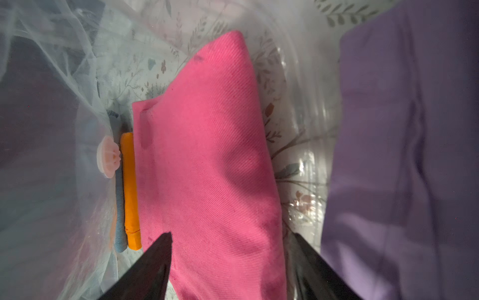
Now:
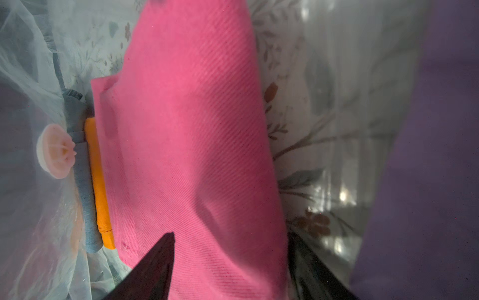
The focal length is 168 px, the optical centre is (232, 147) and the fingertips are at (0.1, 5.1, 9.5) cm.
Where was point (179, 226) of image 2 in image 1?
[201, 214]
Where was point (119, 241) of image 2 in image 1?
[146, 237]
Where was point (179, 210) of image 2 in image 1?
[202, 200]
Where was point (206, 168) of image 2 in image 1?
[225, 163]
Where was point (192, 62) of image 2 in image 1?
[218, 93]
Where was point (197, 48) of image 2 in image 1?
[221, 85]
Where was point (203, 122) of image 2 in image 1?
[224, 128]
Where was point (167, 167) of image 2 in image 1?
[193, 166]
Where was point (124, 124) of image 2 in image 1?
[160, 136]
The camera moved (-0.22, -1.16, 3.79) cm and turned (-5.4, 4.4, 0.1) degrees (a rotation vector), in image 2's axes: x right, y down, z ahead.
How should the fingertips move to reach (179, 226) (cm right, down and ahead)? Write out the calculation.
Same point in image 1: (201, 214)
Lens distortion: small
With the camera's turn undone = (201, 214) rotated by (5.4, -4.4, -0.1) degrees = (189, 197)
Parallax in y = 197 − 226 = -29 px
Pixels from centre = 197 − 147 = 50 px
Depth = (focal length × move down − pixels from centre × move ahead) / parallax = (168 × (-1.16) − 50 × 3.79) / (-29) = (-194.88 − 189.5) / (-29) = -384.38 / (-29) = 13.3 cm
Right of the camera ≈ -4.2 cm
Down from the camera ≈ 5.9 cm
From the fingertips = (right, down, depth) − fingertips = (-4.2, 5.9, 13.3) − (0.1, 5.1, 9.5) = (-4.3, 0.8, 3.8) cm
Is that point where the fingertips would close? no
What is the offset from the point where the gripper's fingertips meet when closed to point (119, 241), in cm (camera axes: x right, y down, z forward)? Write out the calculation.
Same point in image 1: (146, 237)
Lens distortion: small
With the camera's turn undone = (146, 237) rotated by (5.4, -4.4, -0.1) degrees = (134, 221)
Parallax in y = 221 − 241 = -20 px
Pixels from centre = 221 − 147 = 74 px
Depth = (focal length × move down − pixels from centre × move ahead) / parallax = (168 × (-1.16) − 74 × 3.79) / (-20) = (-194.88 − 280.46) / (-20) = -475.34 / (-20) = 23.8 cm
Right of the camera ≈ -16.0 cm
Down from the camera ≈ 12.5 cm
From the fingertips = (right, down, depth) − fingertips = (-16.0, 12.5, 23.8) − (0.1, 5.1, 9.5) = (-16.1, 7.4, 14.3) cm
Is that point where the fingertips would close? no
